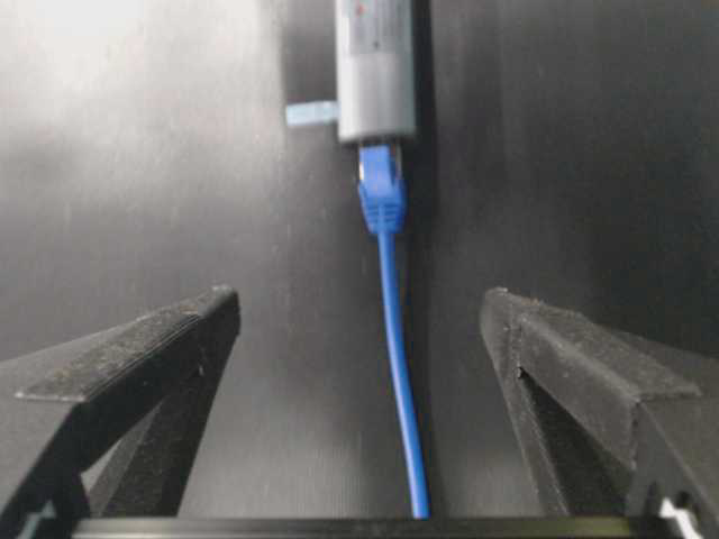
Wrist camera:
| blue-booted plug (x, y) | <382, 185> |
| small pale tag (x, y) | <311, 112> |
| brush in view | no |
